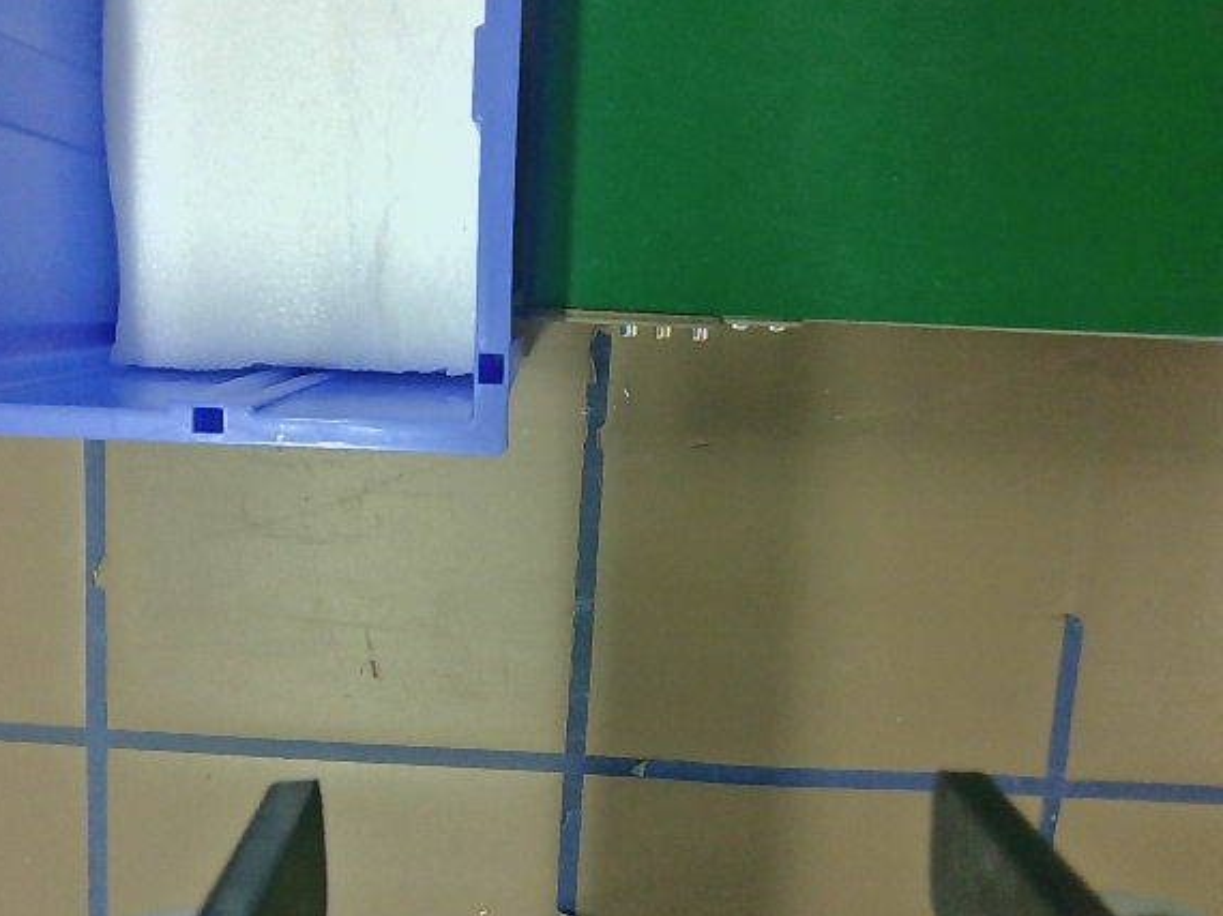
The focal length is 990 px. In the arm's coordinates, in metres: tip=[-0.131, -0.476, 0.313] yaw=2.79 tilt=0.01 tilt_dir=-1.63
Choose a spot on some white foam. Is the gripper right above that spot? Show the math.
White foam: at (290, 63)
Where the gripper would land: (576, 497)
Gap right in the picture ~ -0.118 m
Gap up in the picture ~ 0.194 m
Picture right, in the arm's axes = (cos(yaw), sin(yaw)) = (cos(2.79), sin(2.79)) = (-0.939, 0.344)
Picture up, in the arm's axes = (-sin(yaw), cos(yaw)) = (-0.344, -0.939)
Move = gap right * picture right + gap up * picture up = -0.118 * (-0.939, 0.344) + 0.194 * (-0.344, -0.939) = (0.044, -0.223) m
New position = tip + move = (-0.131, -0.476) + (0.044, -0.223) = (-0.087, -0.699) m
Distance to move = sqrt(0.044**2 + (-0.223)**2) = 0.227 m
Lined up (within 0.02 m)? 0.227 >= 0.02, so no
